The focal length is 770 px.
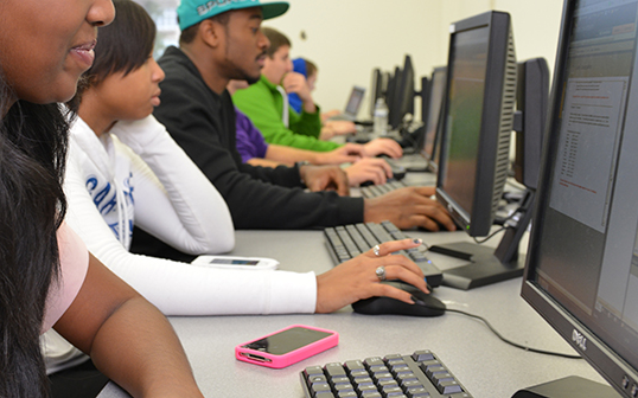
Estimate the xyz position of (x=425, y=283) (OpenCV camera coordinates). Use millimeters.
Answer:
(150, 122, 1164)

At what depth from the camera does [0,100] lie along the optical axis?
26.4 inches

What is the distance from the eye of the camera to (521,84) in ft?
4.71

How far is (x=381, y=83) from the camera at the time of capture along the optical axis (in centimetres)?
579

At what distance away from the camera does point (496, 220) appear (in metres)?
1.77

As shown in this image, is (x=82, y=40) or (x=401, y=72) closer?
(x=82, y=40)

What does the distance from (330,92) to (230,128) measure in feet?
14.7

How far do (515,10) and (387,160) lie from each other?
126cm

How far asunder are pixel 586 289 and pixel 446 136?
3.33ft

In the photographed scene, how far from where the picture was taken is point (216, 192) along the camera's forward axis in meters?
1.68

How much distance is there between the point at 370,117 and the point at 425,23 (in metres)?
1.20

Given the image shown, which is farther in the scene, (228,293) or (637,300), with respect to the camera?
(228,293)

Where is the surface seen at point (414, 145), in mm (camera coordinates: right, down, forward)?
(429, -251, 3641)

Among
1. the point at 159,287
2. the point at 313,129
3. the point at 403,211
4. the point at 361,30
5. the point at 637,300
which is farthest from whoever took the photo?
the point at 361,30

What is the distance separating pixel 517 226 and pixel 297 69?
14.9 feet

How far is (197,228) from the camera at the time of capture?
1.63 m

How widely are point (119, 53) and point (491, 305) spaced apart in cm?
82

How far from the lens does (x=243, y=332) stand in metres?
1.06

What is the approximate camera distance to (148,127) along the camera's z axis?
164cm

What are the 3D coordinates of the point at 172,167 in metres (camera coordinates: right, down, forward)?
(-0.32, -0.07, 1.65)

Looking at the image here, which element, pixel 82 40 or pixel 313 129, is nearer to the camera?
pixel 82 40

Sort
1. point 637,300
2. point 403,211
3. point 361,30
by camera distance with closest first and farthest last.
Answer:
point 637,300
point 403,211
point 361,30

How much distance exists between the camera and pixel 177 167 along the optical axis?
1.65m
